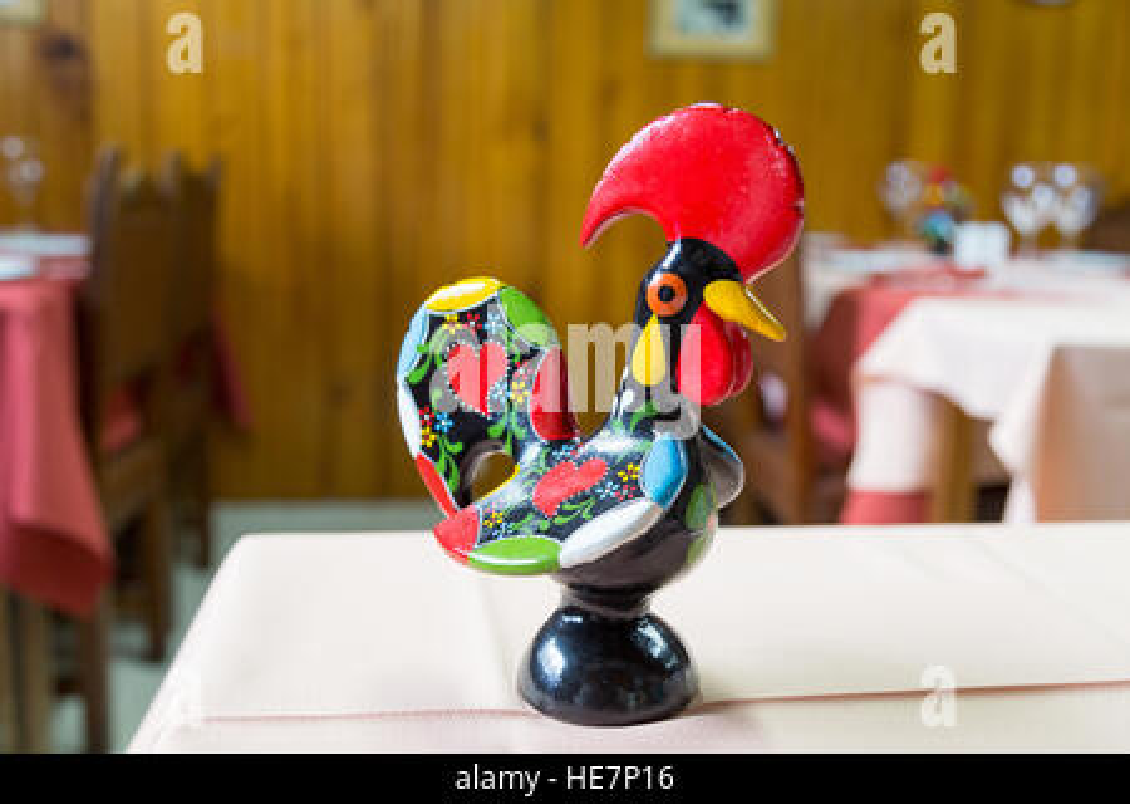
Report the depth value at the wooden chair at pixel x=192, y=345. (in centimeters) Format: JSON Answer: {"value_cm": 364.9}
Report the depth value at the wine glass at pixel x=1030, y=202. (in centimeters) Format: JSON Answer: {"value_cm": 349.0}
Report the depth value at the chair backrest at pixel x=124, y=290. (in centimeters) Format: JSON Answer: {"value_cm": 288.2}
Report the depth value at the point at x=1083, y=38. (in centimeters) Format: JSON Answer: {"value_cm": 442.6}
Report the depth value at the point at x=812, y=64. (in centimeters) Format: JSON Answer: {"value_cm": 429.2}
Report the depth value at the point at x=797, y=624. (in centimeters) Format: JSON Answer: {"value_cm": 164.8}
